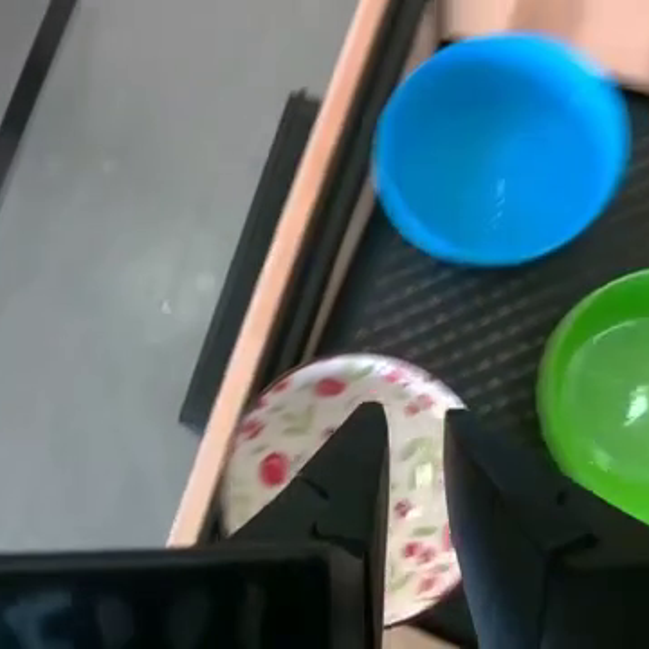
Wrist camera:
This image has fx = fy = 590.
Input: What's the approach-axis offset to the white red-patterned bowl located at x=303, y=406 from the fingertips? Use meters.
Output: 0.163 meters in the pointing direction.
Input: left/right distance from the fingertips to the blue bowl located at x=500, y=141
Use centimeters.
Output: That's 6.5 centimeters right.
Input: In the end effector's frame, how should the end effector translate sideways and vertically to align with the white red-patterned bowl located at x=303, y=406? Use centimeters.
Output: It's 4.2 centimeters left and 7.9 centimeters down.
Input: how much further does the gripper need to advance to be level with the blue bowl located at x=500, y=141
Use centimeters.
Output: 25.2 centimeters.
